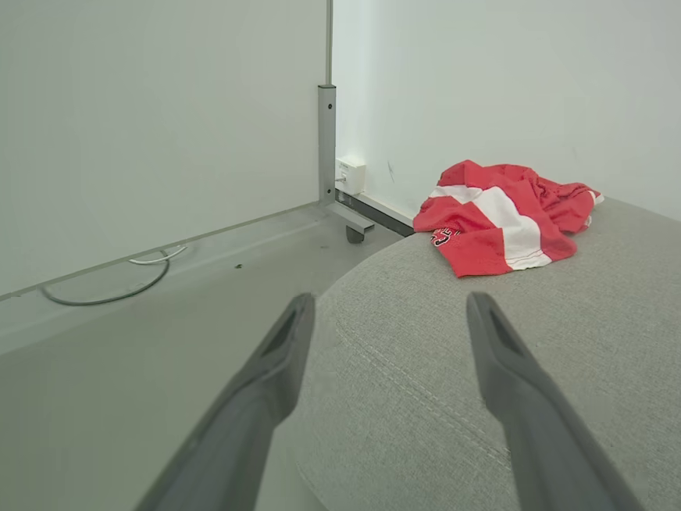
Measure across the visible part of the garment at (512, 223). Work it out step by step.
True size ~ 18.2 cm
Endpoints: (418, 214), (582, 230)
Size in pixels = sqrt((582 - 418)**2 + (230 - 214)**2) = 165 px
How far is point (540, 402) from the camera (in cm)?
7.0
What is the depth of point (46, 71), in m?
0.511
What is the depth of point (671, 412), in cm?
23.3
